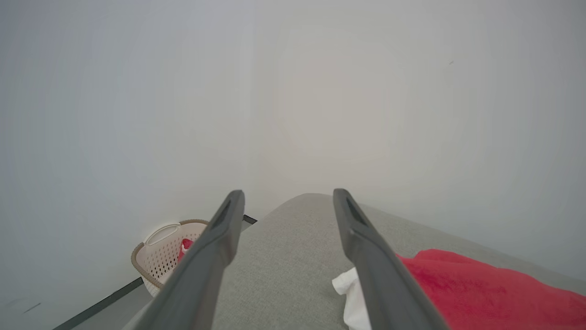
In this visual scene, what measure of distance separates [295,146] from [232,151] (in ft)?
0.769

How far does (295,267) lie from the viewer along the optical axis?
0.316 m

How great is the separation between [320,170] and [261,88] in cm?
32.0

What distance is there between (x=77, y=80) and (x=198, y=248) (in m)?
0.536

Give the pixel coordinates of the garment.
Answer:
(480,288)

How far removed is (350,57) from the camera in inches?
21.99

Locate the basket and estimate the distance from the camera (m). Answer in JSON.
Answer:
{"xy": [160, 257], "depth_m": 0.648}

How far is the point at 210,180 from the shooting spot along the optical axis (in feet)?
2.495

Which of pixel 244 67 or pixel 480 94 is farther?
pixel 244 67

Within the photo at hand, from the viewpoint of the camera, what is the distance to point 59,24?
36.0cm

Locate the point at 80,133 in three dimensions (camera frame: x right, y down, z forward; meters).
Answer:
(-0.423, -0.051, 0.432)

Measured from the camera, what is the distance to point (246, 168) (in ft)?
2.869

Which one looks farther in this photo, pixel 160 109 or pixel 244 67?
pixel 244 67

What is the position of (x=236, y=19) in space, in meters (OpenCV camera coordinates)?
(-0.164, -0.408, 0.646)

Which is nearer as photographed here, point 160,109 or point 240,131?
point 160,109

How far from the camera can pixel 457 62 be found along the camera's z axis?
0.463 m

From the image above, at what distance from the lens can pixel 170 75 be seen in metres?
0.547

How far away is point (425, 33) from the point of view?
47.3 centimetres

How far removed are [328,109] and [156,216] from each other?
0.570 meters
